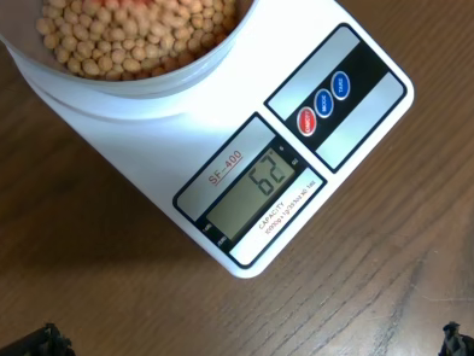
How long is the display from one end to the other? Report lengths in centimetres. Reply in plain English.
Answer: It comes to about 5.2 centimeters.
Planning a pinch grasp: is the display narrower than the 0.7 centimeters finger gap? Answer yes or no.
Answer: No
Tell me the distance between the camera and the display. Report lengths in centimetres. Reply in plain English.
Answer: Its depth is about 21.4 centimeters.
What is the distance between the camera and the scale? Report lengths in centimetres. Reply in plain English.
Answer: 21.2 centimeters.
what is distance between the display at (270, 174) and the scale at (240, 149)
Report lengths in centimetres. Reply in plain English.
Answer: Close to 2.1 centimeters.
